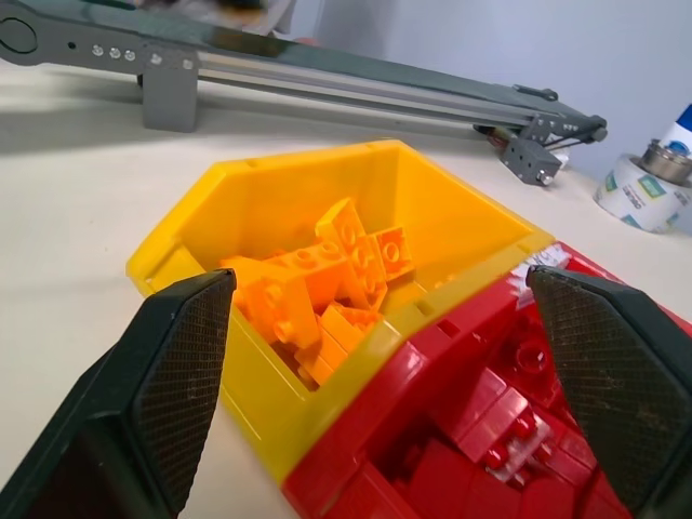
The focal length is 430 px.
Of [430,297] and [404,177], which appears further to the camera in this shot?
[404,177]

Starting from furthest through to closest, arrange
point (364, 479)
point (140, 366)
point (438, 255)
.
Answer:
point (438, 255), point (364, 479), point (140, 366)

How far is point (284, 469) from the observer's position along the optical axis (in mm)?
129

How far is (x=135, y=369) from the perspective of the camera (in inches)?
2.44

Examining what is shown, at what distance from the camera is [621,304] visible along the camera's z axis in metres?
0.07

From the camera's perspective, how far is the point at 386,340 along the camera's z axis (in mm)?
142

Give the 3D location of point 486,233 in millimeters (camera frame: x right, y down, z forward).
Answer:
(84, -14, 247)

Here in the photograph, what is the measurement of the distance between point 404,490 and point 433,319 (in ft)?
0.20

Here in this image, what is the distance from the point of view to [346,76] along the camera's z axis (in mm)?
415

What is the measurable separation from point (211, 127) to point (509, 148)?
364 millimetres

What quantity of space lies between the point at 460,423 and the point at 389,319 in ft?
0.20

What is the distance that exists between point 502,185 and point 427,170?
26.1 cm

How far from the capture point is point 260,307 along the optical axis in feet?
0.59

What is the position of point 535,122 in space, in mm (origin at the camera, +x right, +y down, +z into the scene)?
(260, -181, 569)

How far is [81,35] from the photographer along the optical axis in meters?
0.30

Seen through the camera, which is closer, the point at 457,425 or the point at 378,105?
the point at 457,425

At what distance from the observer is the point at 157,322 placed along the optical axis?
0.07m

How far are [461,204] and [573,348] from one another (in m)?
0.18

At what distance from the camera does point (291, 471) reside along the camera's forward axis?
128 millimetres

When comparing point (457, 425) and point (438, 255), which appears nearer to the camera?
point (457, 425)

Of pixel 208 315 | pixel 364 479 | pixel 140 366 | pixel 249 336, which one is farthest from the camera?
pixel 249 336

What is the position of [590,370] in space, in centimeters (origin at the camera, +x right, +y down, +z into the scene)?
(4.6, 2.1, 7.8)

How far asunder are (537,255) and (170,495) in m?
0.20
